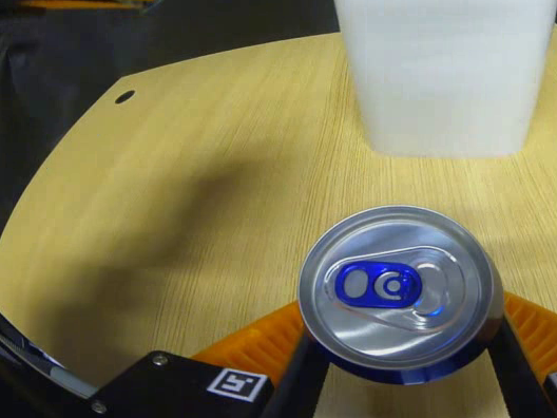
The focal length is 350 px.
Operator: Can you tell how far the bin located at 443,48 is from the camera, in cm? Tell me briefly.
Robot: The camera sees the bin located at 443,48 at a depth of 20.0 cm.
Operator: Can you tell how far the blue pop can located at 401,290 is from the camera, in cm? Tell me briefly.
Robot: The camera sees the blue pop can located at 401,290 at a depth of 10.8 cm.
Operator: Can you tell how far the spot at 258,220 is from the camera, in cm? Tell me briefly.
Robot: The camera sees the spot at 258,220 at a depth of 33.0 cm.
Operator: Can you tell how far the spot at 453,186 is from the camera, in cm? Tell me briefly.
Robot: The camera sees the spot at 453,186 at a depth of 27.6 cm.
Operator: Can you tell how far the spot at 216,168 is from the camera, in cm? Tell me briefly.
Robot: The camera sees the spot at 216,168 at a depth of 40.4 cm.
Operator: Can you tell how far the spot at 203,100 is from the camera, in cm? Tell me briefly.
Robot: The camera sees the spot at 203,100 at a depth of 53.5 cm.
